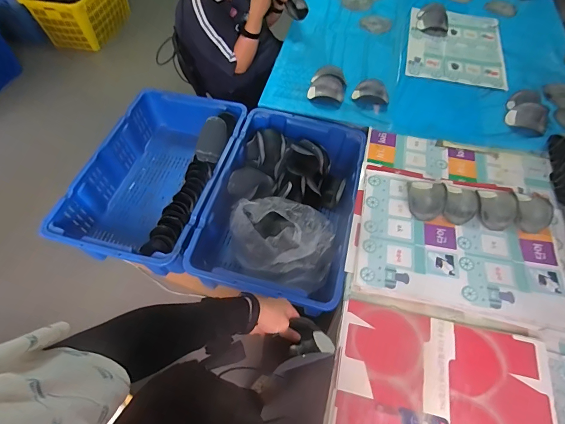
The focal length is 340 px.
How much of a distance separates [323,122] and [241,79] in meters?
0.60

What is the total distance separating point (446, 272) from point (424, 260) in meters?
0.06

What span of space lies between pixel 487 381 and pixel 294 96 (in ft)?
3.60

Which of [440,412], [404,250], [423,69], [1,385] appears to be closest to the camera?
[1,385]

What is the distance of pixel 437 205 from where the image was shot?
99.8 centimetres

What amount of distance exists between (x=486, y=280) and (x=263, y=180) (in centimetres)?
71.9

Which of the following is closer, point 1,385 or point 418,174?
point 1,385

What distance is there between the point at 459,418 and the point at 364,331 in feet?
0.84

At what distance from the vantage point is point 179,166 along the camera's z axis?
1.33 m

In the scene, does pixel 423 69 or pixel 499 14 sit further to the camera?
pixel 499 14

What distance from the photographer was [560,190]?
106.3 centimetres

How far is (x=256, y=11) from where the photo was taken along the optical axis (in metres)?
1.37

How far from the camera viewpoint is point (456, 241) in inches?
38.52

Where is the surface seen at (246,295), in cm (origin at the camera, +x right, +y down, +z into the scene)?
(-6.3, 14.5, 59.6)

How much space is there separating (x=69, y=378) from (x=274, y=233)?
30.95 inches

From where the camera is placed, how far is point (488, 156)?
116.9 centimetres

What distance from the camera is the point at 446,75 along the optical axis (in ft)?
4.69

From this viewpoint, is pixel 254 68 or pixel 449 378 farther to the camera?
pixel 254 68

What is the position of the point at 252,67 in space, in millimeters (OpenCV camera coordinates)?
(-146, -702, 1653)

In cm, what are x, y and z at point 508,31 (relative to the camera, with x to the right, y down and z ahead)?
(110.6, -88.2, 166.7)

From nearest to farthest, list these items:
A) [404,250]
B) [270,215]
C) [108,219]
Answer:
[404,250] → [270,215] → [108,219]

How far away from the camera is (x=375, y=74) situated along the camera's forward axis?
1.42 metres

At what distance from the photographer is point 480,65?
1.48m
